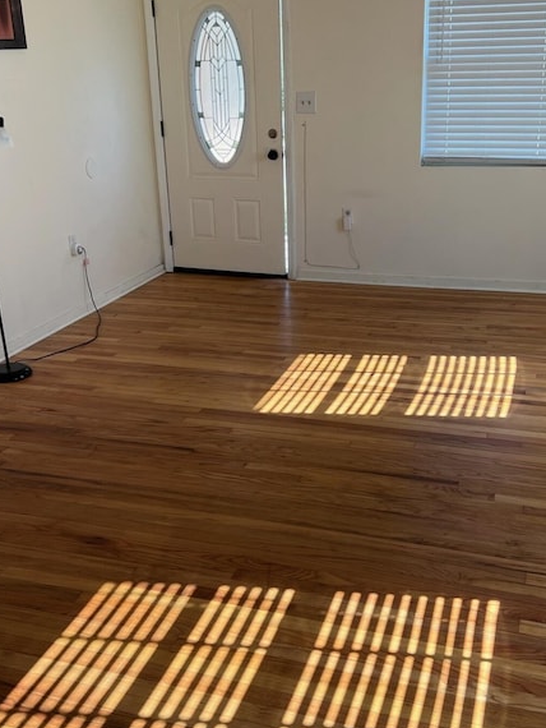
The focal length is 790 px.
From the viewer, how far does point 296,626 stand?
2.33 m

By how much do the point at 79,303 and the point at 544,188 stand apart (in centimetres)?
317

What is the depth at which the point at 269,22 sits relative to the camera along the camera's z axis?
5426 millimetres

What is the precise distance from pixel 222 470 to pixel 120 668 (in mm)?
1122

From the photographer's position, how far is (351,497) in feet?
9.84

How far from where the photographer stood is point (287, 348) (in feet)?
15.1

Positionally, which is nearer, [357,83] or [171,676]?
[171,676]

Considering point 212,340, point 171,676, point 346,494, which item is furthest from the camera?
point 212,340

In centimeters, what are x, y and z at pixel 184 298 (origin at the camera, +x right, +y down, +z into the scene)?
(-63, -47, 565)

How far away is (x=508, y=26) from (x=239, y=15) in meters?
1.81

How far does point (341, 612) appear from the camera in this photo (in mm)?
2377

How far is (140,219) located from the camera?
5.95 meters

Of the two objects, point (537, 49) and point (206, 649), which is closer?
point (206, 649)

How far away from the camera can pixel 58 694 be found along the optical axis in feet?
6.94

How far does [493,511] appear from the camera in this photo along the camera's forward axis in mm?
2870

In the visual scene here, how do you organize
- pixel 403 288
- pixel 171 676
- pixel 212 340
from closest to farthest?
pixel 171 676, pixel 212 340, pixel 403 288

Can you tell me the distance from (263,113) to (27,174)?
1.82 m

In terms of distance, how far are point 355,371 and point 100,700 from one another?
244 cm

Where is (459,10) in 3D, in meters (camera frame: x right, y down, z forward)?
(1.20, -2.27, 5.07)

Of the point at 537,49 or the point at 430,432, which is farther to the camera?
the point at 537,49

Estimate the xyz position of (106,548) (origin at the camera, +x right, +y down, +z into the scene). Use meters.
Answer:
(-0.57, 0.63, 2.74)

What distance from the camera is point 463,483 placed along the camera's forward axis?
3075 millimetres

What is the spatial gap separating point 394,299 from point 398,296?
68mm
